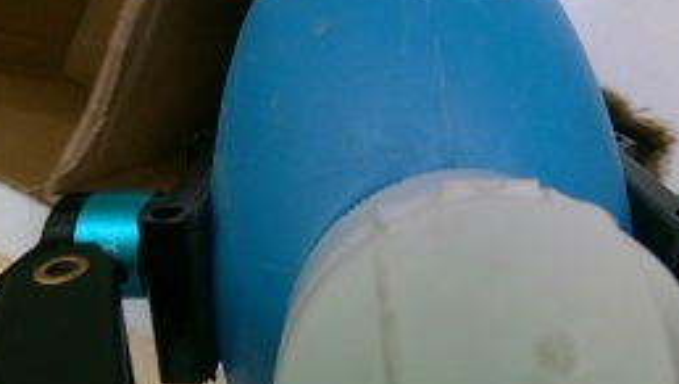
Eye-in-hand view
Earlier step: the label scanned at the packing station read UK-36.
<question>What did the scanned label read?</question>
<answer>UK-36</answer>
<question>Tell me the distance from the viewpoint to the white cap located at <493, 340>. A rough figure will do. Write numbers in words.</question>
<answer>Sixty millimetres</answer>
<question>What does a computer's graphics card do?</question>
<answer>It processes and renders the images shown on the screen.</answer>
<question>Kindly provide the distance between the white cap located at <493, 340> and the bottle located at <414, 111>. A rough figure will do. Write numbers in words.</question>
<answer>Thirty-seven millimetres</answer>
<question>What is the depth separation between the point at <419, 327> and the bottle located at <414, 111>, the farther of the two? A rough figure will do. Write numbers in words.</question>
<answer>Twenty-three millimetres</answer>
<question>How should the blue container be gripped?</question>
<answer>Hold it firmly but gently around its sides, without squeezing hard enough to dent it.</answer>
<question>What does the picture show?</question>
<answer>A close-up of a blue container with a whitish cap between black gripper parts, with an open cardboard box behind it on the left.</answer>
